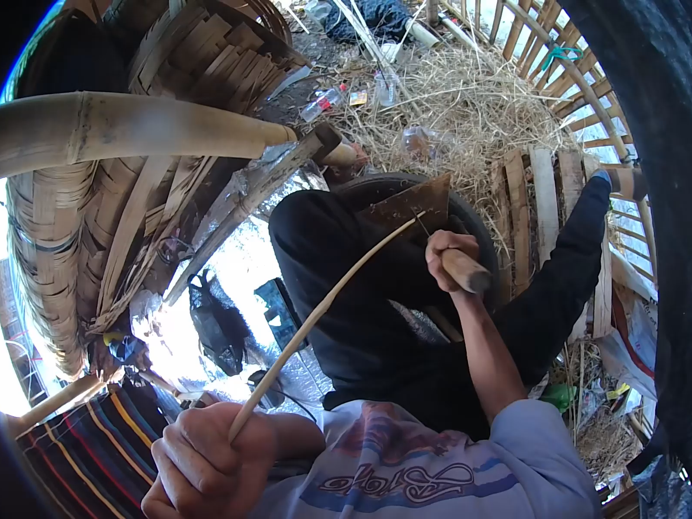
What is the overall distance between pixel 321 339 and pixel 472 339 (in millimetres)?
240

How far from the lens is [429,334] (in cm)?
51.8

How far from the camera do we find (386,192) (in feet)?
2.219

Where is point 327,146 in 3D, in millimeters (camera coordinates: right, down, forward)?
(-41, -224, 495)

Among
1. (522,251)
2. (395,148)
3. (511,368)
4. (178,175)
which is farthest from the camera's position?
(395,148)

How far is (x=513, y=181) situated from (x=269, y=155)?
664mm

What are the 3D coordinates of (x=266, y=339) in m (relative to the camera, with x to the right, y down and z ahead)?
(-0.204, 0.202, 0.633)

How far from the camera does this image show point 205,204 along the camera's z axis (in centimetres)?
65.6

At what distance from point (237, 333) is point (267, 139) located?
1.628 feet

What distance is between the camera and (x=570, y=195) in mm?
550

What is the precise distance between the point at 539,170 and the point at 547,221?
150 mm

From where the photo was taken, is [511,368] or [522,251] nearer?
[511,368]

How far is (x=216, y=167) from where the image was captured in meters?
0.632

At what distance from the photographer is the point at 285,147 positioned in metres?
0.489

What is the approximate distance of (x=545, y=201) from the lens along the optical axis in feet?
1.873

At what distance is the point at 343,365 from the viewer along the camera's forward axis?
42.2 cm

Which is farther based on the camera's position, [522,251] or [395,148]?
[395,148]

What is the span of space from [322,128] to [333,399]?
1.648ft

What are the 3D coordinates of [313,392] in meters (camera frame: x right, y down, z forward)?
(-0.091, 0.338, 0.617)

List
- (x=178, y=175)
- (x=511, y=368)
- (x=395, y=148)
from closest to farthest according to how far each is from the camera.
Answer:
1. (x=511, y=368)
2. (x=178, y=175)
3. (x=395, y=148)

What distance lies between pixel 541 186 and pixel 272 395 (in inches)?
36.40

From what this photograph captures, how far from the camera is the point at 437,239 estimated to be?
1.181 ft

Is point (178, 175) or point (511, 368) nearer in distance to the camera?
point (511, 368)
